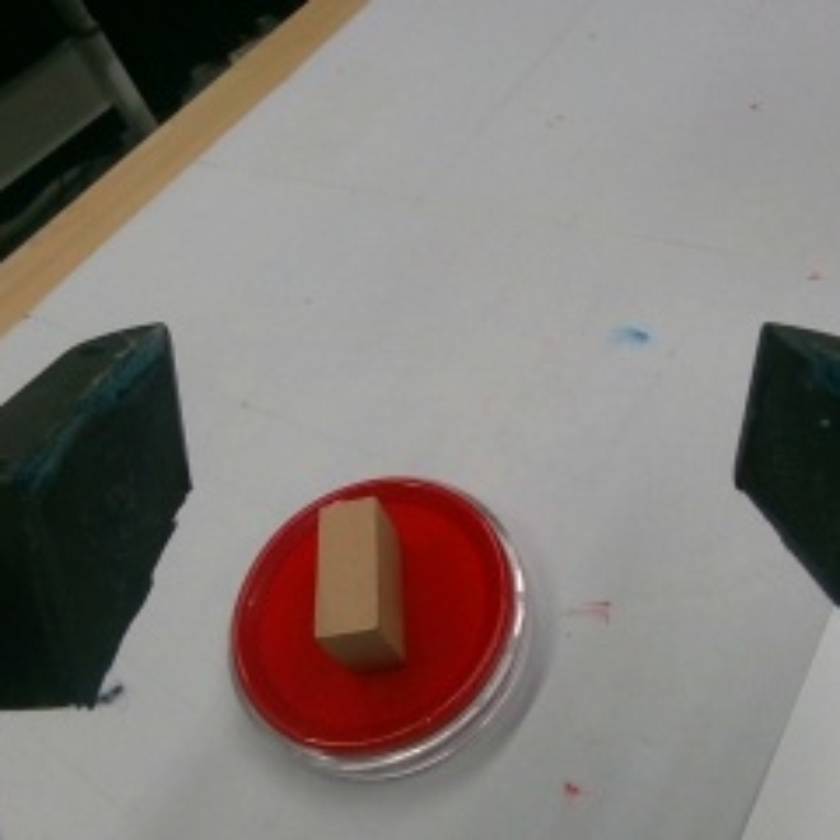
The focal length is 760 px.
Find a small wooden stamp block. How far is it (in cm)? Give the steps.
Location: (358, 582)
Endpoints: (360, 498), (360, 666)
Apparent size = 666 − 498 = 168 px
True size ≈ 3.9 cm
Distance from the camera = focal length × true size / apparent size = 760 × 3.9 / 168 = 17.6 cm
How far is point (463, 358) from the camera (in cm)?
26.1
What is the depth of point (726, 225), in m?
0.266
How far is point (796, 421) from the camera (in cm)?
9.4
